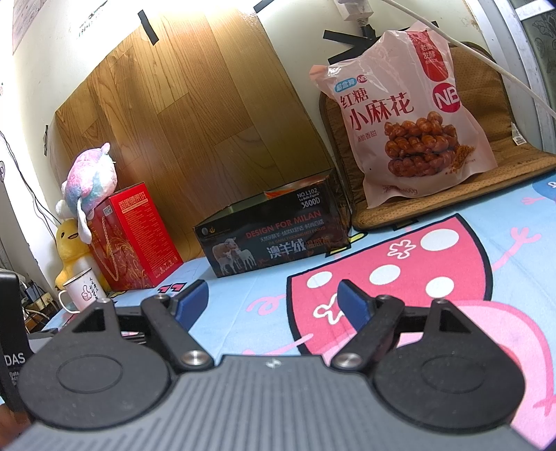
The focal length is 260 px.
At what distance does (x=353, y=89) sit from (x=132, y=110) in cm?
47.5

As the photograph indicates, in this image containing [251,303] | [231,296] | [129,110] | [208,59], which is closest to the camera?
[251,303]

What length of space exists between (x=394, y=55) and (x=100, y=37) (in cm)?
70.5

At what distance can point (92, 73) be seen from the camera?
474 mm

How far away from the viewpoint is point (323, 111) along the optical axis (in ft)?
1.370

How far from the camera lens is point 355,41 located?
1.166 feet

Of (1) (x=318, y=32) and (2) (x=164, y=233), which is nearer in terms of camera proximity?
(1) (x=318, y=32)

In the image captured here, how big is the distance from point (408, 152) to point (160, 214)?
53.1 cm

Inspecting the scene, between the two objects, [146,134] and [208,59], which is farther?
[146,134]

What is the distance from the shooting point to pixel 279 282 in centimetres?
29.6

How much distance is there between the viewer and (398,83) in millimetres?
295

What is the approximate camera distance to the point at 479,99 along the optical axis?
29.7cm

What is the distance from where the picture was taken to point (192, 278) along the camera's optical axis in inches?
16.93

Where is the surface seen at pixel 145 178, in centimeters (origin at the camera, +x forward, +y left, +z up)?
(54.9, 29.9, 10.6)

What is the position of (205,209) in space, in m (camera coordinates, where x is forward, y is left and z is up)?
(0.539, 0.143, 0.031)

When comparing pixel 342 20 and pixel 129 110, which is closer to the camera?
pixel 342 20

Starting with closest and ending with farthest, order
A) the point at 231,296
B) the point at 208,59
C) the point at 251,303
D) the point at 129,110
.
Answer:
the point at 251,303 < the point at 231,296 < the point at 208,59 < the point at 129,110

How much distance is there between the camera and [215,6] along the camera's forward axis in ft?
1.214

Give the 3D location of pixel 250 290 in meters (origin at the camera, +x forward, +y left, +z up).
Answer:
(0.306, 0.027, -0.081)

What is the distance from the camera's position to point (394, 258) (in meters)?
0.234

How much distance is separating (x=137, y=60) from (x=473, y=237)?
67.7 centimetres

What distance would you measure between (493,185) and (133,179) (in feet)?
2.296

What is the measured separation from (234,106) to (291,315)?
0.368 m
